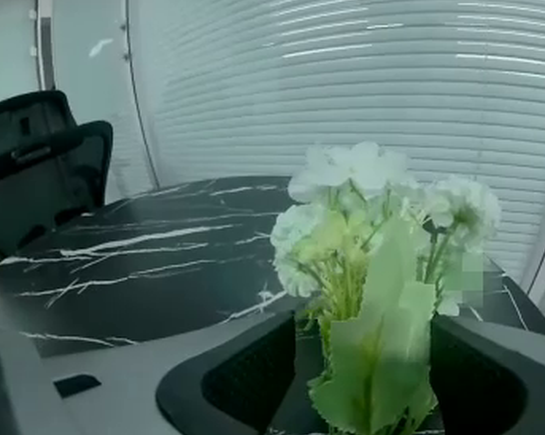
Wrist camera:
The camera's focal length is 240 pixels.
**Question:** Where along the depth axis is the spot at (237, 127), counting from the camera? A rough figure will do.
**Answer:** The distance between the camera and the spot at (237, 127) comes out to 0.55 meters.

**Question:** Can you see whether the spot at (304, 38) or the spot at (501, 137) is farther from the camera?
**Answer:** Comparing the spot at (304, 38) with the spot at (501, 137), the object at greater depth is the spot at (304, 38).

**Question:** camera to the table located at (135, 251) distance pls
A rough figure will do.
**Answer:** The distance from the camera to the table located at (135, 251) is 0.33 meters.

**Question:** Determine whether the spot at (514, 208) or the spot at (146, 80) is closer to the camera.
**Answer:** Depth-wise, of the spot at (514, 208) and the spot at (146, 80), the nearer is the spot at (514, 208).

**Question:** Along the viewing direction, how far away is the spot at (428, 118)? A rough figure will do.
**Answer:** Looking through the camera, the spot at (428, 118) is about 0.31 meters away.

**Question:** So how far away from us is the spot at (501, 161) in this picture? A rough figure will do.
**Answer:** From the look of it, the spot at (501, 161) is 0.26 meters from the camera.

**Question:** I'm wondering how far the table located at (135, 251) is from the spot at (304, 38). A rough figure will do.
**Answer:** The segment joining the spot at (304, 38) and the table located at (135, 251) has a length of 0.43 meters.

